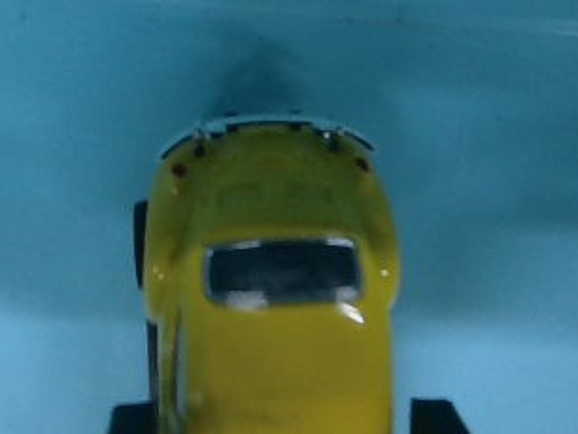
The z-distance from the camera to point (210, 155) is 14.8 centimetres.
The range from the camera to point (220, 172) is 14.5 centimetres.
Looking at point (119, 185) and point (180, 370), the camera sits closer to point (180, 370).
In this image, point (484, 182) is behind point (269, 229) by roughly 4.7 centimetres.
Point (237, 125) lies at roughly 15.1 centimetres from the camera.
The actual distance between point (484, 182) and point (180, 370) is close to 7.9 centimetres.
